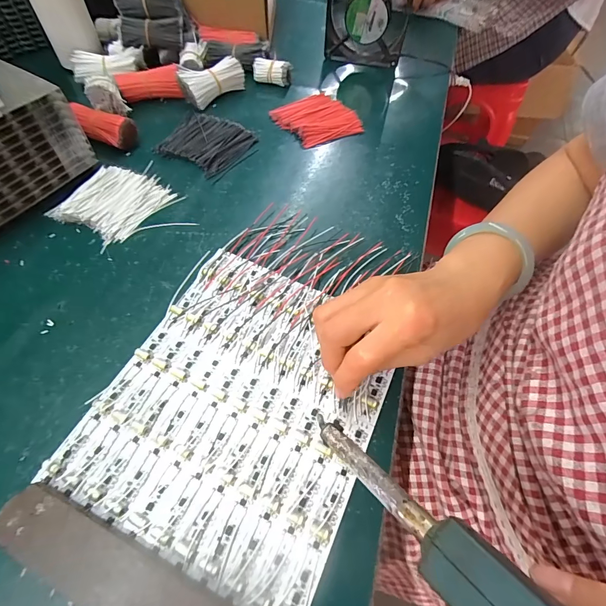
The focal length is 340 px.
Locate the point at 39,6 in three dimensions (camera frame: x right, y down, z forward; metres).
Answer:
(-0.358, -0.402, 0.467)

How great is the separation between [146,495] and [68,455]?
6.4 centimetres

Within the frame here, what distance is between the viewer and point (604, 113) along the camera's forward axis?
0.262m

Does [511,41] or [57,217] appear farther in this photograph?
[511,41]

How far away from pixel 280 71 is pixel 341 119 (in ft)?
0.413

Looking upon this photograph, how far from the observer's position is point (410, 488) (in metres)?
0.312

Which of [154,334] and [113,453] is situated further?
[154,334]

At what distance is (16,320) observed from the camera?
0.969 ft

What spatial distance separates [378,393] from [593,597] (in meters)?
0.150

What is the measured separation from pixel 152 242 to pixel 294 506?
27.4 centimetres

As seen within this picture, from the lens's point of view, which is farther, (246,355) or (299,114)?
(299,114)

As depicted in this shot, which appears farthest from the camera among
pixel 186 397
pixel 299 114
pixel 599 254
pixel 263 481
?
pixel 299 114

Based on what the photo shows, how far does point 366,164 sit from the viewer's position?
0.421 metres

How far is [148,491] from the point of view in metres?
0.230

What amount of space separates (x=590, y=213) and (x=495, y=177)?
1.675 ft

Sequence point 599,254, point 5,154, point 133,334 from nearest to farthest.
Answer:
point 599,254
point 133,334
point 5,154

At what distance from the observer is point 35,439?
24.6 centimetres

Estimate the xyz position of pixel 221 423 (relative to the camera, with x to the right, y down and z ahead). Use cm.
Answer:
(-6.1, 9.0, 25.6)

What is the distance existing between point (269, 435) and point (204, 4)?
1.956 ft

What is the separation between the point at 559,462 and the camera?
20.1cm

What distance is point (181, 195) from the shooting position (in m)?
0.386

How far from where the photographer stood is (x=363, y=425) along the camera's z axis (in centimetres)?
25.9

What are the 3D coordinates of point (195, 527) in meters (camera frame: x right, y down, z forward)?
(-0.069, 0.144, 0.221)
